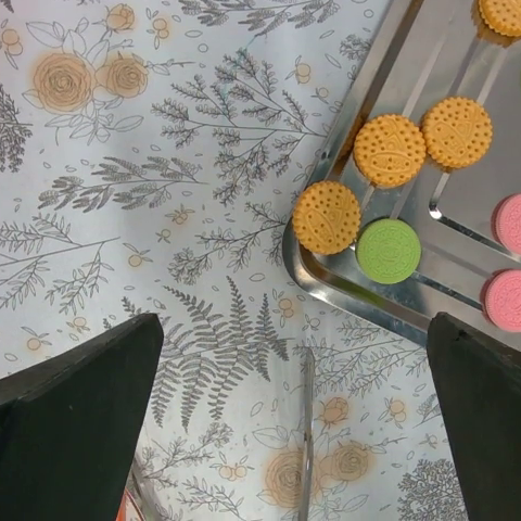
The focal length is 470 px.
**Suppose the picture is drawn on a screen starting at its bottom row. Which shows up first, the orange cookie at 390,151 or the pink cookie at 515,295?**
the pink cookie

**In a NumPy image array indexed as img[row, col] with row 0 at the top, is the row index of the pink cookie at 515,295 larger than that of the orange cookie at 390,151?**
yes

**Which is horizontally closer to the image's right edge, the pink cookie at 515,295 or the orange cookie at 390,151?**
the pink cookie

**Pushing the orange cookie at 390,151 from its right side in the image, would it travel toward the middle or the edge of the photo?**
the middle

